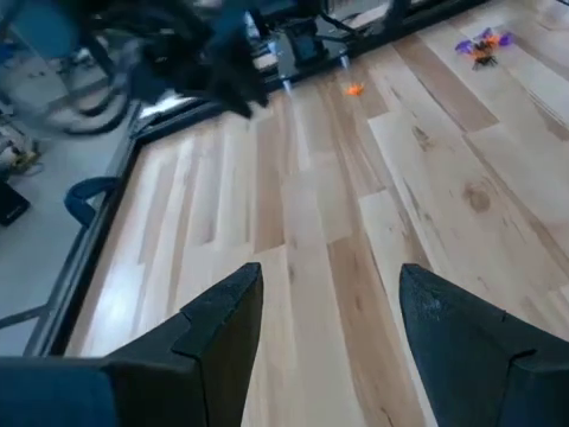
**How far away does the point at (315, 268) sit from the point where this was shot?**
15.0 in

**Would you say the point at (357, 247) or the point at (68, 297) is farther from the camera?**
The point at (68, 297)

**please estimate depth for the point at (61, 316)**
18.5 in

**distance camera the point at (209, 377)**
2.4 in

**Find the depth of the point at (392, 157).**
17.6 in

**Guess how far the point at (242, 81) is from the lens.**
14.6 in

